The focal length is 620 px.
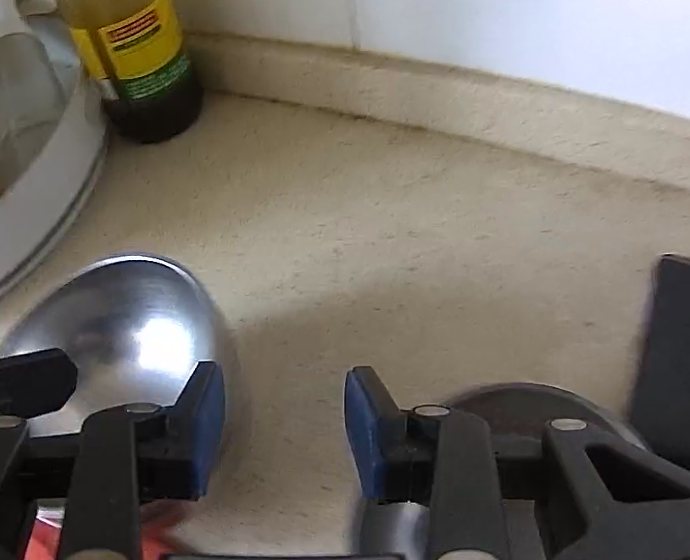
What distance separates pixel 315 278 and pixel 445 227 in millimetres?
77

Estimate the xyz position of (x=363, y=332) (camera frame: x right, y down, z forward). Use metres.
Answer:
(0.009, 0.026, 0.314)

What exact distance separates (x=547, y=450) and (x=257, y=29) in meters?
0.376

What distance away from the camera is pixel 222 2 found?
0.391m

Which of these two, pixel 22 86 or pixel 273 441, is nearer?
pixel 273 441

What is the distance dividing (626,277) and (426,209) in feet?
0.391

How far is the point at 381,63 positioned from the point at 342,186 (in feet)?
0.267

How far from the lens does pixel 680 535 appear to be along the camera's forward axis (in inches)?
2.43

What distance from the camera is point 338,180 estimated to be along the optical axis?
1.235 ft

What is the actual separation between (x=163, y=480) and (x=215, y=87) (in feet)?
1.279

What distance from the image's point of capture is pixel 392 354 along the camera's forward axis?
306 millimetres

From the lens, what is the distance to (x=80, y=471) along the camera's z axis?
0.075 meters

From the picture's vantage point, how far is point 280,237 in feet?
1.167

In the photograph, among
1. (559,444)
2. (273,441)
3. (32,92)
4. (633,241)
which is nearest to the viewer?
(559,444)

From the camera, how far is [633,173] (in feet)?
1.147

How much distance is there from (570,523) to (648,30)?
0.985ft

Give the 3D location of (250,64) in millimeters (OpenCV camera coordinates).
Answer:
(-63, -146, 410)

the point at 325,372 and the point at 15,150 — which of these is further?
the point at 15,150

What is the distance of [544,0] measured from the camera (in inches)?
11.93

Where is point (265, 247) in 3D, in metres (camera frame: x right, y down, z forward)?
(-0.044, -0.018, 0.352)

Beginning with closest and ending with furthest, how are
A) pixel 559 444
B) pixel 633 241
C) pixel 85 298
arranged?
pixel 559 444 → pixel 85 298 → pixel 633 241

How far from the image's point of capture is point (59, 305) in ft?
0.748

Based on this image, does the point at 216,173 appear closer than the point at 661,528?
No
